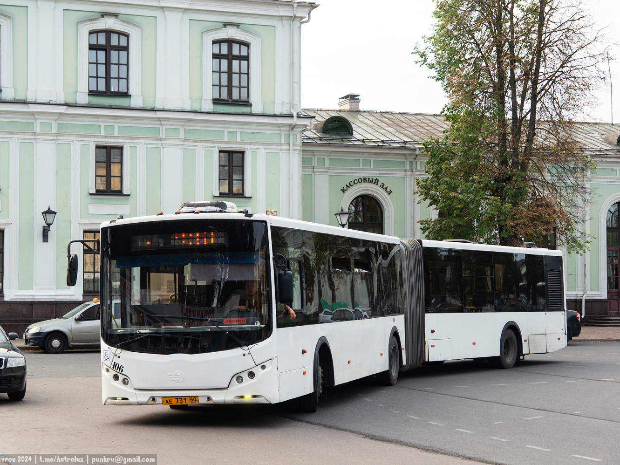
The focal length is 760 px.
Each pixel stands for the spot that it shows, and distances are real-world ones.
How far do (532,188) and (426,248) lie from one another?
12285 mm

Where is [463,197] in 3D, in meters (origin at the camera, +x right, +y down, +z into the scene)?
(5.39, -1.24, 26.57)

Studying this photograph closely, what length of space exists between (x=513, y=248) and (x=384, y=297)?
220 inches

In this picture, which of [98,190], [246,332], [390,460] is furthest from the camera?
[98,190]

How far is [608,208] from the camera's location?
35.3 m

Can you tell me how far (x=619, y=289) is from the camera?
35165 mm

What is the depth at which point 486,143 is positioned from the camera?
27506mm

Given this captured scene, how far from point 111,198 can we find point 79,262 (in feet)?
8.13

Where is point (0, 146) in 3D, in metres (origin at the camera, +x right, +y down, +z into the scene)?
(-10.52, -2.94, 25.69)

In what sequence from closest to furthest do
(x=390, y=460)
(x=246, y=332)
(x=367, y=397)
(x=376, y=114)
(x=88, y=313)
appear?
(x=390, y=460)
(x=246, y=332)
(x=367, y=397)
(x=88, y=313)
(x=376, y=114)

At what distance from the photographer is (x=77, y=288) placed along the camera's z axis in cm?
2584

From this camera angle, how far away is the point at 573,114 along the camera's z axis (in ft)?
89.4

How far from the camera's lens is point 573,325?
24.8m

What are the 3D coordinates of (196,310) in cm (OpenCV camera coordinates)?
(-143, 99, 957)

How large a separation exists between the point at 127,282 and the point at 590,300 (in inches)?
1143

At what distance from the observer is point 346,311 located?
490 inches

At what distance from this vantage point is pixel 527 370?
17.6 metres

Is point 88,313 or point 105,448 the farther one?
point 88,313

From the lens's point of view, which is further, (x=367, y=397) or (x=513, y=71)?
(x=513, y=71)

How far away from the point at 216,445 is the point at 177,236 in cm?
273

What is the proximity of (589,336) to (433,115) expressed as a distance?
1470 centimetres

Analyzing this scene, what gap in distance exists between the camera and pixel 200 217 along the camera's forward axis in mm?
9807

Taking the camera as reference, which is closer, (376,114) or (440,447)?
(440,447)
